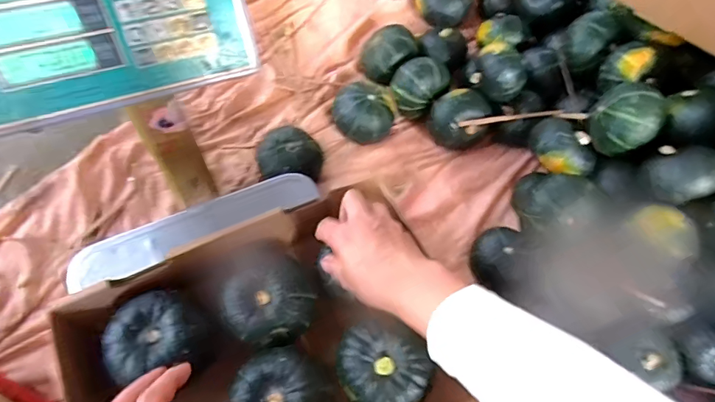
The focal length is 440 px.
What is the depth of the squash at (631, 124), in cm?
57.4
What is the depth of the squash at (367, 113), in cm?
67.7
